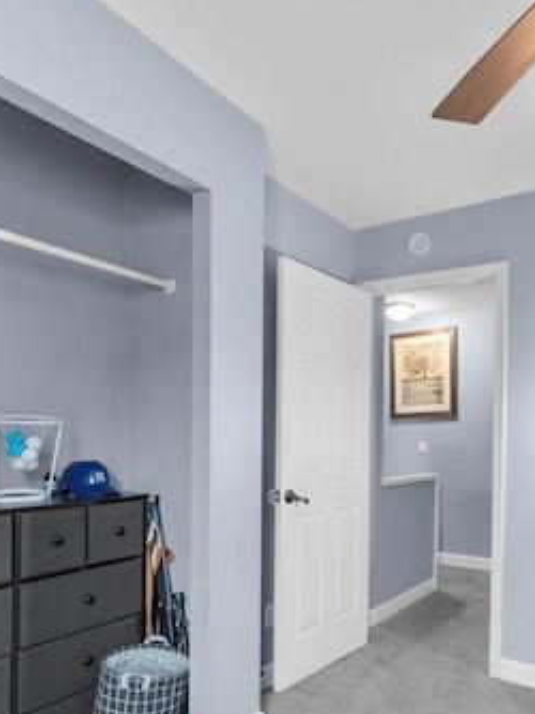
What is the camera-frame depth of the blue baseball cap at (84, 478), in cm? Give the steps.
Edge pixels: (57, 486), (116, 486)
Real span parallel to the image plane ≈ 24.7 cm
Span in pixels = 116 − 57 = 59 px
Focal length ≈ 560 px
Distance from the camera = focal length × real span / span in pixels = 560 × 24.7 / 59 = 234.4 cm
